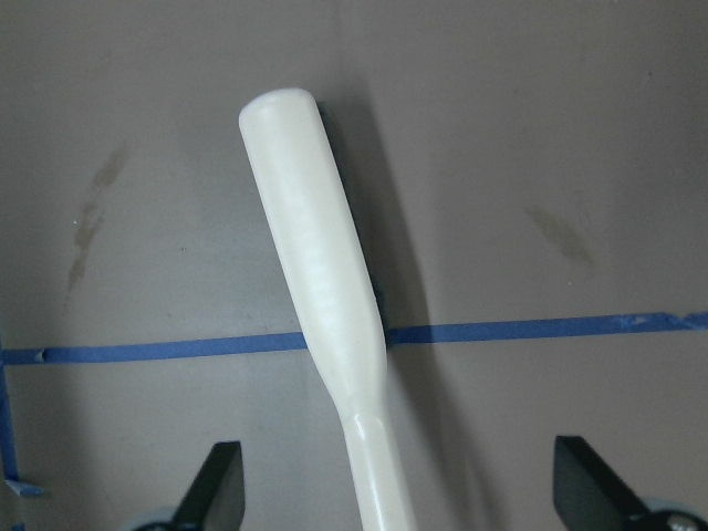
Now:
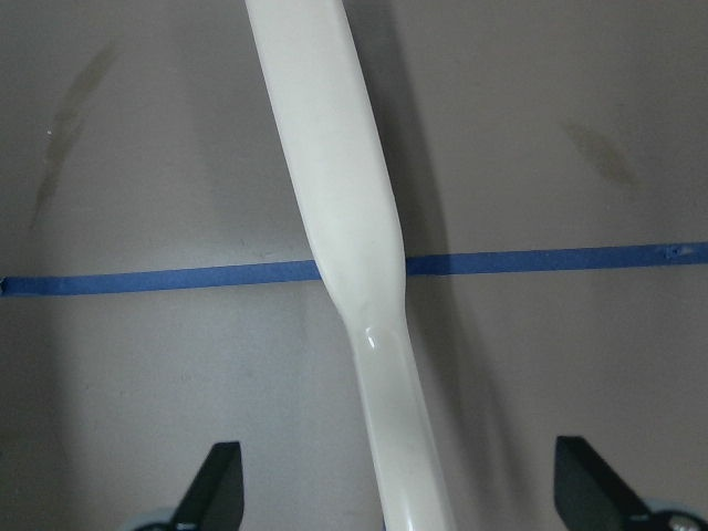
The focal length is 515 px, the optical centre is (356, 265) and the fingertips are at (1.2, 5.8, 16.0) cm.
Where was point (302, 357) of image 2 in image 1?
[305, 415]
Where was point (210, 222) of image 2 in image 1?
[220, 300]
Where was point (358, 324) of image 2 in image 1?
[348, 411]
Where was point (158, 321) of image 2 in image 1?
[179, 383]
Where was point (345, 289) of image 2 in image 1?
[336, 381]
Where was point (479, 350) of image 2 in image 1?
[458, 409]
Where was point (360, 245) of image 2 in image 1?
[346, 344]
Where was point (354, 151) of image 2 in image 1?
[339, 264]
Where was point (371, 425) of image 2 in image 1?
[358, 495]
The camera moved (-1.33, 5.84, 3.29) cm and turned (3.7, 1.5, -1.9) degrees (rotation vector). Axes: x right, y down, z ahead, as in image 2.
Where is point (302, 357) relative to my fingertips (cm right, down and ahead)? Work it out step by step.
Match in image 1: (305, 415)
Lens distortion: small
With the camera's turn undone = (305, 415) rotated by (-3.7, -1.5, 1.9) degrees = (284, 450)
Disparity in y = 450 - 357 = 93 px
Pixels from centre = 450 - 265 = 185 px
Depth = (focal length * move down - pixels from centre * move ahead) / disparity = (515 * 5.84 - 185 * 3.29) / 93 = (3007.6 - 608.65) / 93 = 2398.95 / 93 = 25.8 cm
Right of the camera = (x - centre x) * depth / focal length = (302 - 356) * 25.8 / 515 = -2.7 cm
Down from the camera = (y - centre y) * depth / focal length = (357 - 265) * 25.8 / 515 = 4.6 cm
Offset = (right, down, depth) - fingertips = (-2.7, 4.6, 25.8) - (1.2, 5.8, 16.0) = (-3.9, -1.2, 9.8) cm
Would the fingertips close on that exact spot? no
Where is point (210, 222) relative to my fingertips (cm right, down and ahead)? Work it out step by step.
Match in image 1: (220, 300)
Lens distortion: small
With the camera's turn undone = (220, 300) rotated by (-3.7, -1.5, 1.9) degrees = (203, 329)
Disparity in y = 329 - 222 = 107 px
Pixels from centre = 329 - 265 = 64 px
Depth = (focal length * move down - pixels from centre * move ahead) / disparity = (515 * 5.84 - 64 * 3.29) / 107 = (3007.6 - 210.56) / 107 = 2797.04 / 107 = 26.1 cm
Right of the camera = (x - centre x) * depth / focal length = (210 - 356) * 26.1 / 515 = -7.4 cm
Down from the camera = (y - centre y) * depth / focal length = (222 - 265) * 26.1 / 515 = -2.2 cm
Offset = (right, down, depth) - fingertips = (-7.4, -2.2, 26.1) - (1.2, 5.8, 16.0) = (-8.6, -8.0, 10.1) cm
Would the fingertips close on that exact spot? no
